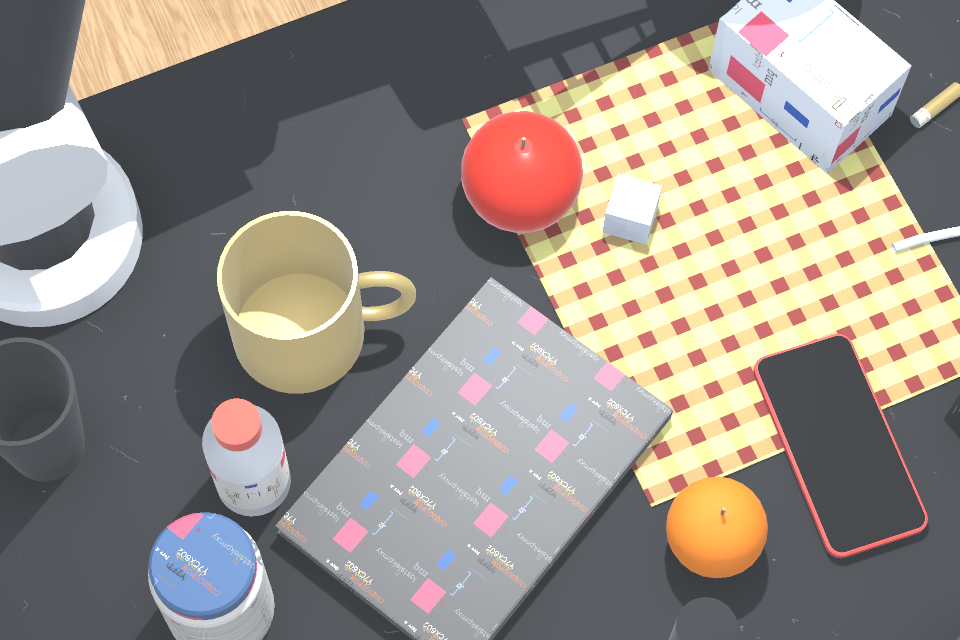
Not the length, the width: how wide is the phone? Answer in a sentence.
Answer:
The span of the phone from edge to edge is 0.07 metres.
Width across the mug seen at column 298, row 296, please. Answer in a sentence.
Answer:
For the mug seen at column 298, row 296, the width is 0.12 metres.
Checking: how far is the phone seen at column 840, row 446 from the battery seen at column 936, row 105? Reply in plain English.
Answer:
Straight-line distance, the phone seen at column 840, row 446 to the battery seen at column 936, row 105: 0.27 metres.
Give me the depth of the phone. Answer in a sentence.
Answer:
Relative to the camera, the phone sits at a depth of 1.36 metres.
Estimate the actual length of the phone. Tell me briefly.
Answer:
The estimated length of the phone is 0.15 metres.
